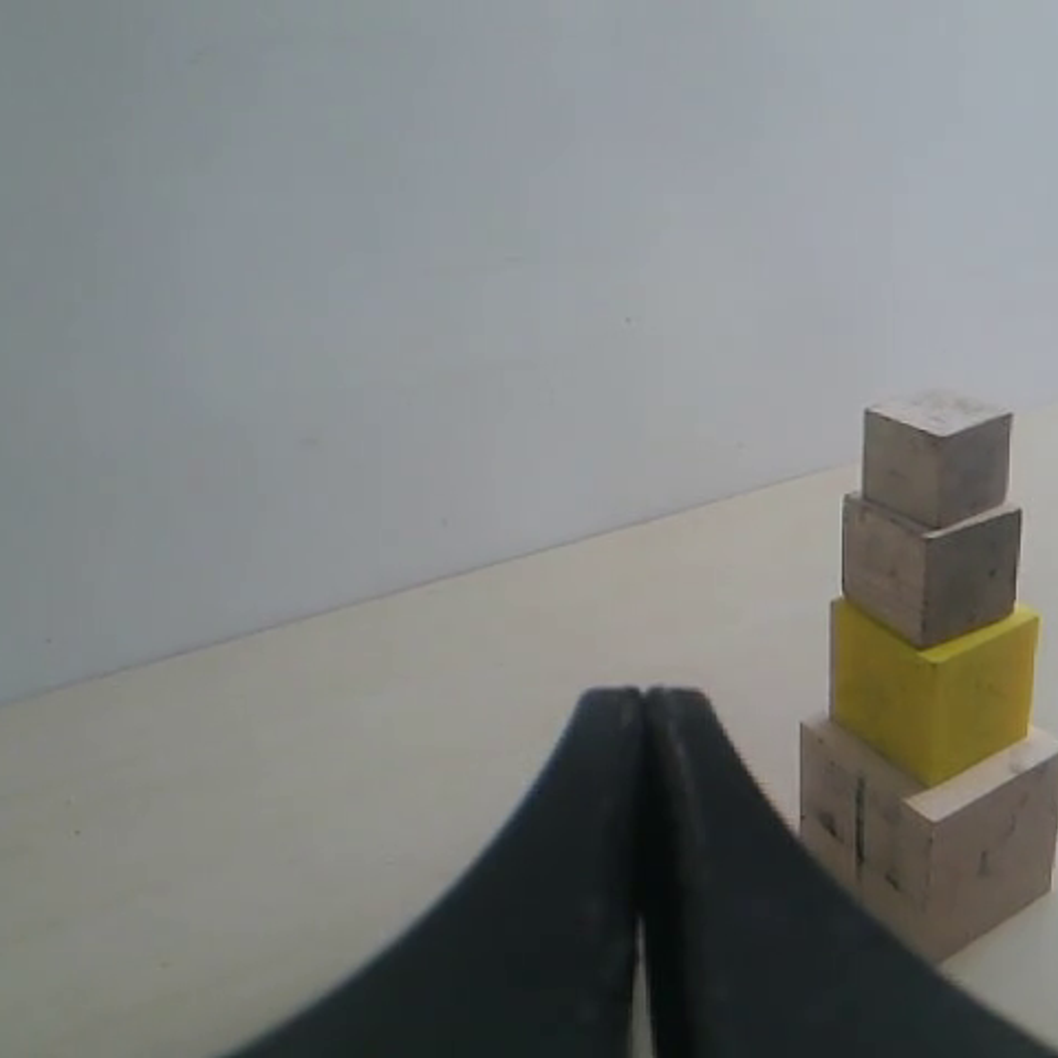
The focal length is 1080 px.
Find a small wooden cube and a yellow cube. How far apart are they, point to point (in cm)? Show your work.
Small wooden cube: pixel (937, 446), depth ≈ 39.1 cm
Yellow cube: pixel (942, 706), depth ≈ 42.7 cm
Offset across the image ≈ 10.2 cm
Depth offset = 42.7 − 39.1 = 3.6 cm
Straight-line distance = √(offset across the image² + depth offset²) = √(10.2² + 3.6²) = 10.8 cm
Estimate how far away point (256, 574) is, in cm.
71.2
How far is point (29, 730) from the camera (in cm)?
63.9
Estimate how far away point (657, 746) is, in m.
0.100
